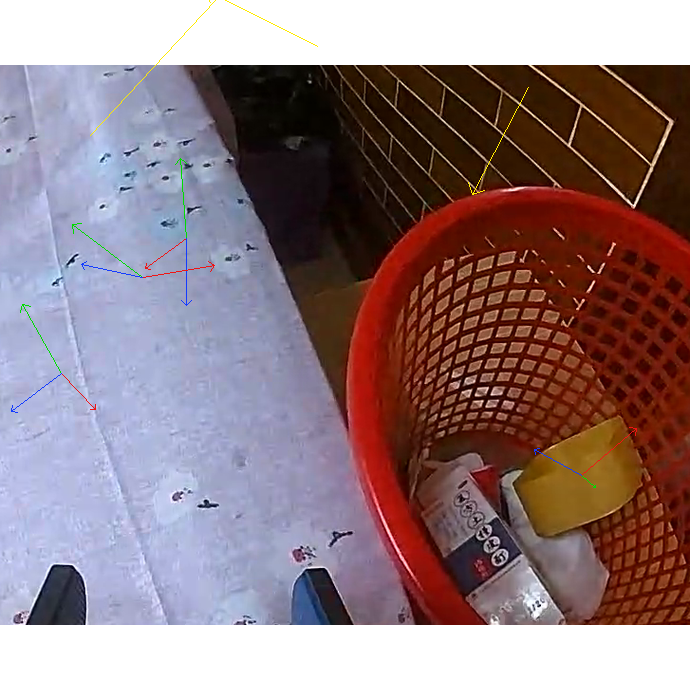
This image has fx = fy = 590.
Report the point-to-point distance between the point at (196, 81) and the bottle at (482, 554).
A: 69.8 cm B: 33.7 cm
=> B
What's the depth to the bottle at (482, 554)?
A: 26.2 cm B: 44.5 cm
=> A
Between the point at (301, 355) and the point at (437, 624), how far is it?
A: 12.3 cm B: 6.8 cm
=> A
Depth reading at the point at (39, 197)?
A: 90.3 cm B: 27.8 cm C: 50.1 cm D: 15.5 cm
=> B
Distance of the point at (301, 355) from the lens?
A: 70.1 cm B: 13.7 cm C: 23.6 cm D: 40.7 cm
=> C
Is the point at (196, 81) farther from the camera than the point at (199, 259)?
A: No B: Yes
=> B
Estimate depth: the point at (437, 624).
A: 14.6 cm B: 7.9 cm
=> A
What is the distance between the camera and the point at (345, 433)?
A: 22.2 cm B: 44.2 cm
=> A
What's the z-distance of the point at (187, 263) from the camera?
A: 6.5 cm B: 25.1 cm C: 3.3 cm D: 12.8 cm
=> B
